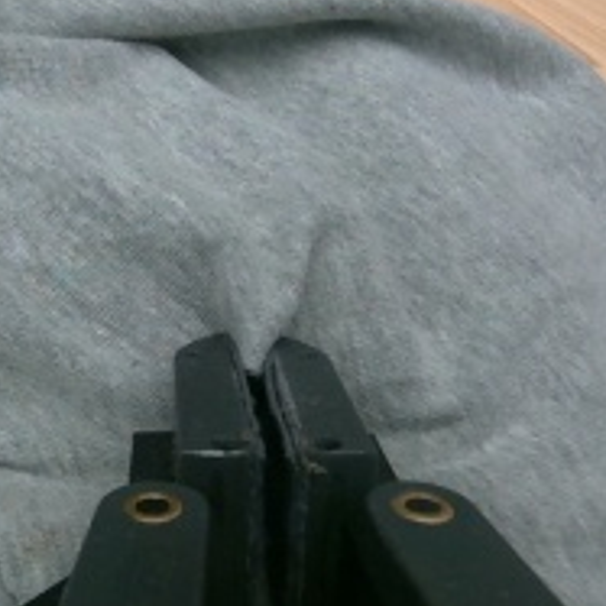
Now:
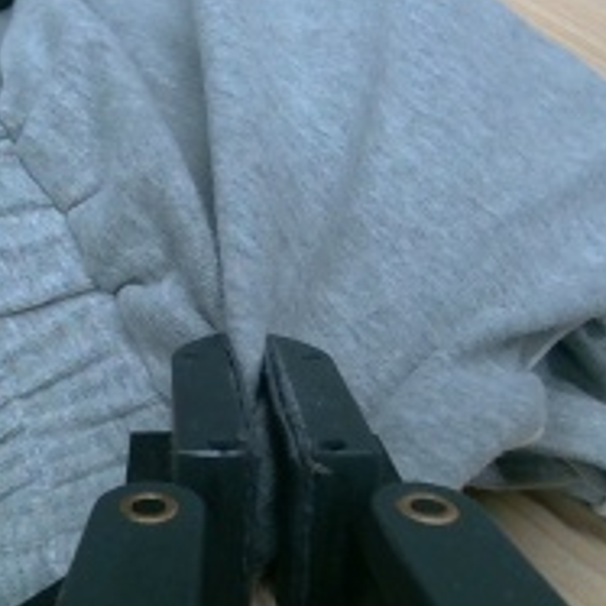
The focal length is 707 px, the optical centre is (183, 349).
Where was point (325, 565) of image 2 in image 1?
on the gripper
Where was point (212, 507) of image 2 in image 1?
on the gripper
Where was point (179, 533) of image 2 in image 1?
on the gripper
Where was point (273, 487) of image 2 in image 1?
on the gripper
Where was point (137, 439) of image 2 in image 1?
on the gripper
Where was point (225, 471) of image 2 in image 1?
on the gripper
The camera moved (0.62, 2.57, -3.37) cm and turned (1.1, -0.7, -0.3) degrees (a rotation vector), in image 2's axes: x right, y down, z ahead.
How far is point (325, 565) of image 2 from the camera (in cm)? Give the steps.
Match in image 1: it moves with the camera, so can't triangulate
Depth by eye ≈ 7.6 cm
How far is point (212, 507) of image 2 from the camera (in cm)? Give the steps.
Match in image 1: it moves with the camera, so can't triangulate
Depth by eye ≈ 7.6 cm
